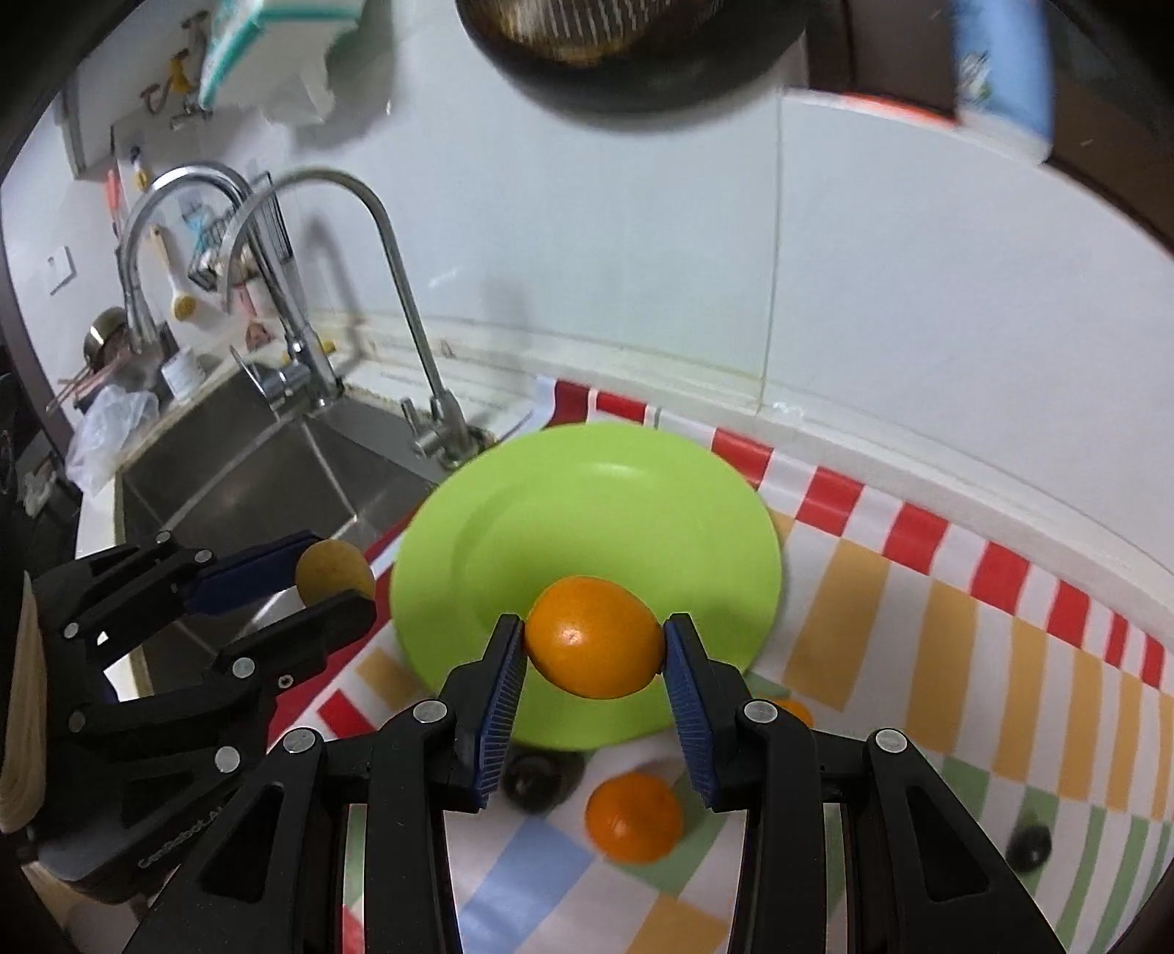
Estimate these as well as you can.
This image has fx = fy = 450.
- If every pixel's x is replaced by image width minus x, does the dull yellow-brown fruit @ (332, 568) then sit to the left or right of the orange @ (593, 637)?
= right
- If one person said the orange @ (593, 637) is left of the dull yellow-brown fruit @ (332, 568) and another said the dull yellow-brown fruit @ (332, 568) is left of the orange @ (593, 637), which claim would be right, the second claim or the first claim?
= the second claim
